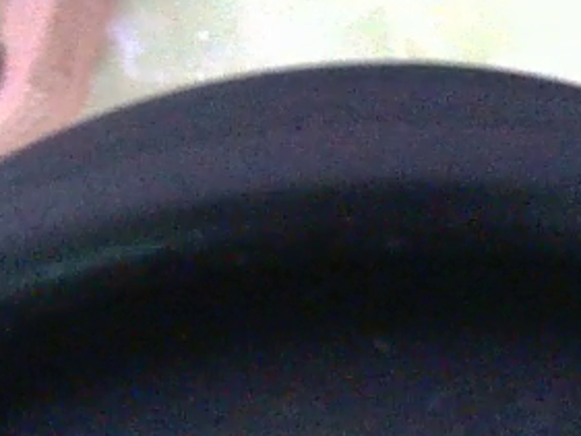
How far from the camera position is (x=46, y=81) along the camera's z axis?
11.37 inches

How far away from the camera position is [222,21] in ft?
1.183

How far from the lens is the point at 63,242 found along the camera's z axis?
0.057 metres

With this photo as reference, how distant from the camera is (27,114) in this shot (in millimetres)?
290

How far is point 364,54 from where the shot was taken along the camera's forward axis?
1.152 feet

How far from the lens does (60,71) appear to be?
0.971ft

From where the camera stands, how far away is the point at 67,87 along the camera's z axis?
304 millimetres

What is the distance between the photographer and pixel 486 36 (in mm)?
344

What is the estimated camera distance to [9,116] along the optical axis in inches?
11.07
